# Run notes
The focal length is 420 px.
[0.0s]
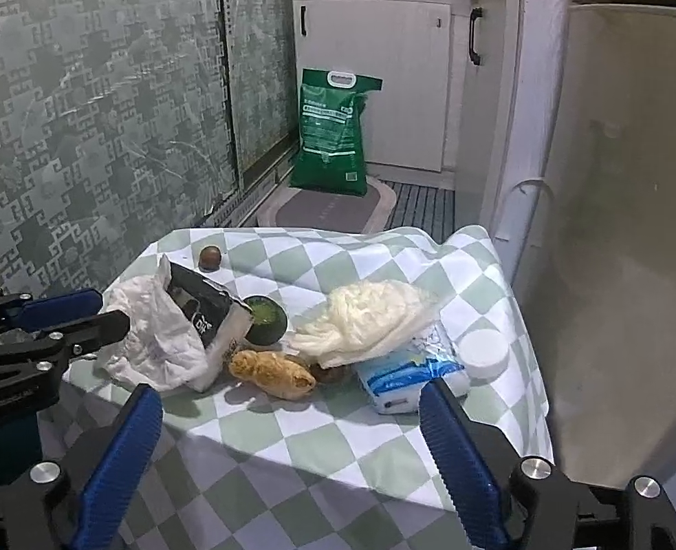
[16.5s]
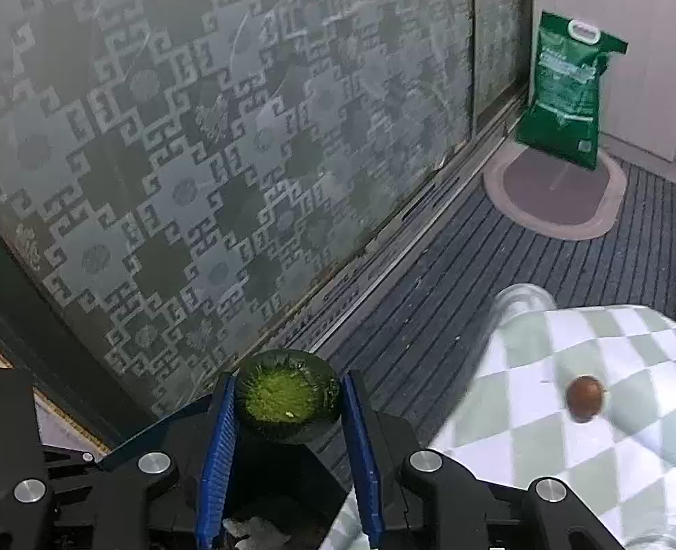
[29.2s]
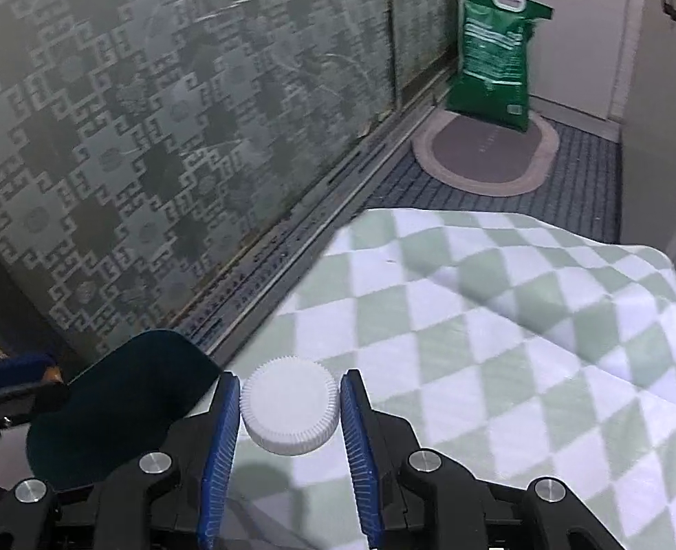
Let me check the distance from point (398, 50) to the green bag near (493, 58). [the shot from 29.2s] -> 13.8in
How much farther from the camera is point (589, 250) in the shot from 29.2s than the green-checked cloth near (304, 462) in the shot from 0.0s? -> 3.0in
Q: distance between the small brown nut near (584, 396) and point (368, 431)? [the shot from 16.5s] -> 5.6in
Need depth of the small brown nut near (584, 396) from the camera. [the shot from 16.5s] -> 6.9in
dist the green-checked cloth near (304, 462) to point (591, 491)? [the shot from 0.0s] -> 5.3in
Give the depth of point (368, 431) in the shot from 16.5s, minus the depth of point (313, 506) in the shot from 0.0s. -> -3.5in
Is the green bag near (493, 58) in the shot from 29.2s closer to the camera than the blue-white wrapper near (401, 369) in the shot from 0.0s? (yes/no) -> no
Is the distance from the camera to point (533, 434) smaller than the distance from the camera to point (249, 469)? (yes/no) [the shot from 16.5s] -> yes
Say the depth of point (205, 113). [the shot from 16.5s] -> 14.4in
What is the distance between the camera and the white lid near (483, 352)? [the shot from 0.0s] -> 8.9in
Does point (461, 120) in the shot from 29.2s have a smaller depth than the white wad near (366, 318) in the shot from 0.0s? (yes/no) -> no
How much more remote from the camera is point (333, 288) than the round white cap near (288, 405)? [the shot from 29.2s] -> 4.5in
